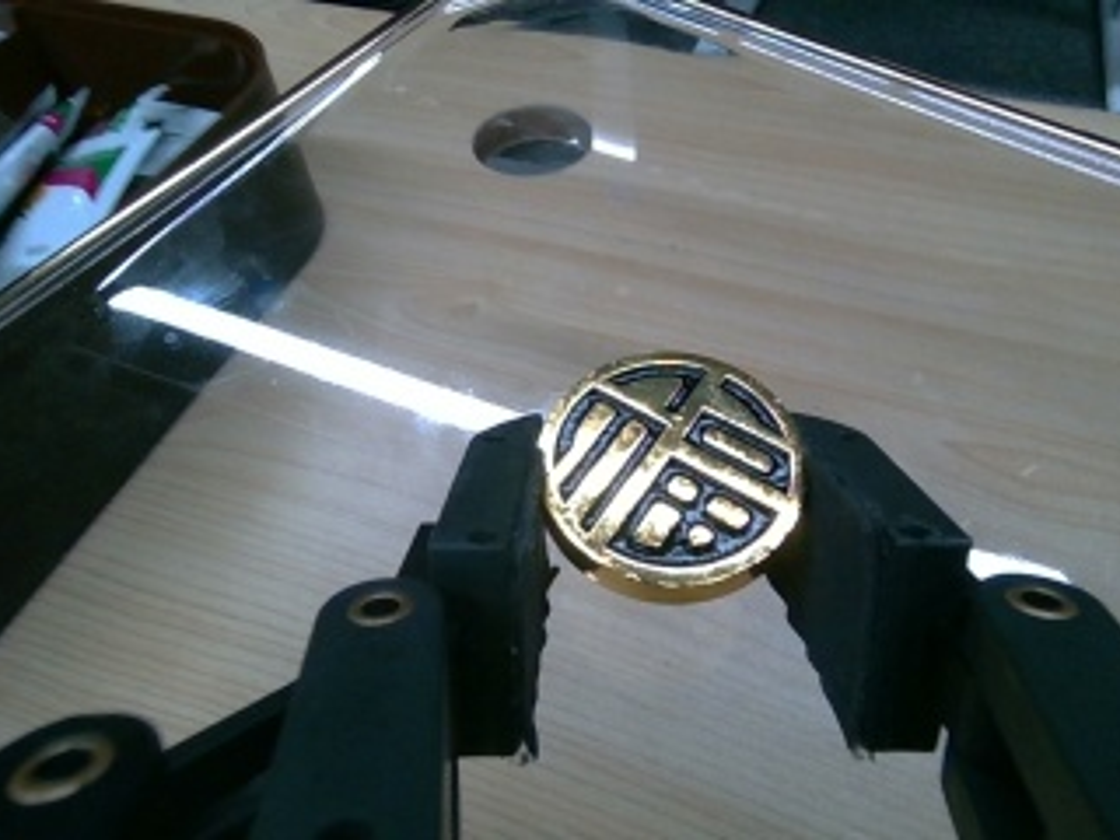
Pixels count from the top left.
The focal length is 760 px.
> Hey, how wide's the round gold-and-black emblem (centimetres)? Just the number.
3.0
